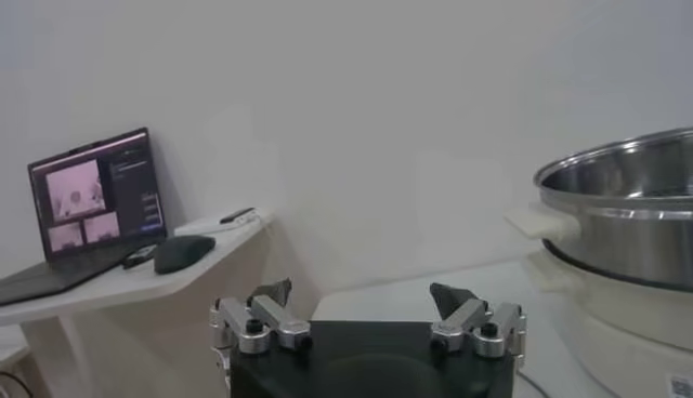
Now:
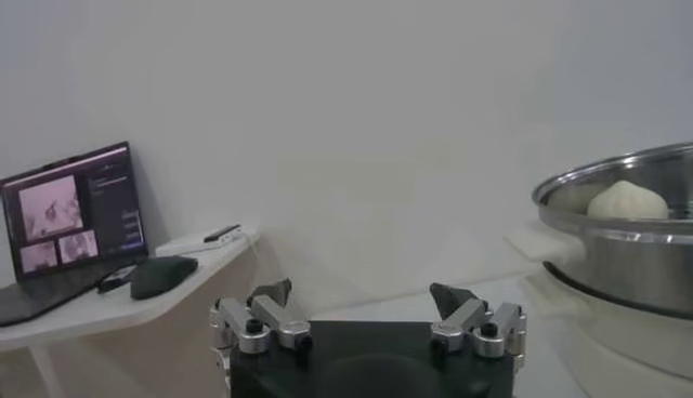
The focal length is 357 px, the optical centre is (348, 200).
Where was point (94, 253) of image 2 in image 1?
[117, 234]
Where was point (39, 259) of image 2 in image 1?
[66, 238]
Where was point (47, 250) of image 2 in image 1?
[73, 230]
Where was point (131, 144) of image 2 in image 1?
[150, 130]
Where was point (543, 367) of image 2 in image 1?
[541, 341]
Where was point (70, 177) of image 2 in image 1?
[94, 162]
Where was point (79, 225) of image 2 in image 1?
[102, 207]
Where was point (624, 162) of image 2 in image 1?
[625, 147]
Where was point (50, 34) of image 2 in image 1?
[72, 23]
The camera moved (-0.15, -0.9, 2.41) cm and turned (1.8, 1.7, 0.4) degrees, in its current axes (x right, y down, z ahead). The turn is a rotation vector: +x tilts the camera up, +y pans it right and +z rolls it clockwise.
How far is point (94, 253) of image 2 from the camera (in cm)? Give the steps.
In image 1: (117, 234)
Lens distortion: small
Corrected for the turn = (117, 234) rotated by (-1.8, -1.7, -0.4) degrees = (101, 248)
Shift in x = 101 − 94 = 7 px, too small to triangulate
Estimated depth ≈ 76.7 cm
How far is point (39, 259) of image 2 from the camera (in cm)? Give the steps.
In image 1: (66, 238)
Lens distortion: small
Corrected for the turn = (66, 238) rotated by (-1.8, -1.7, -0.4) degrees = (48, 253)
Shift in x = 48 − 39 = 9 px, too small to triangulate
Estimated depth ≈ 79.8 cm
